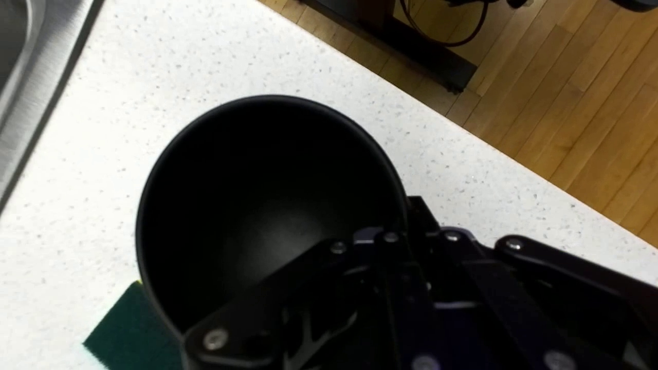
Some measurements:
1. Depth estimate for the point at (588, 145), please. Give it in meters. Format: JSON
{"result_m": 1.113}
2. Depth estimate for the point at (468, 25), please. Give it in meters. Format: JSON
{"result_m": 1.111}
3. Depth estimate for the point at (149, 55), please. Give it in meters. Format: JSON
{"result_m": 0.294}
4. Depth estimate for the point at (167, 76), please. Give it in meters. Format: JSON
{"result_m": 0.294}
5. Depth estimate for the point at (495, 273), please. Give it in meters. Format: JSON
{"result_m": 0.100}
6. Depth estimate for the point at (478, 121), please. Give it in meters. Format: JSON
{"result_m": 1.143}
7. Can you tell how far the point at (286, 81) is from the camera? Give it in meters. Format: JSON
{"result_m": 0.287}
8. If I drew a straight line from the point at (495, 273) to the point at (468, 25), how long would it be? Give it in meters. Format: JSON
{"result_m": 1.182}
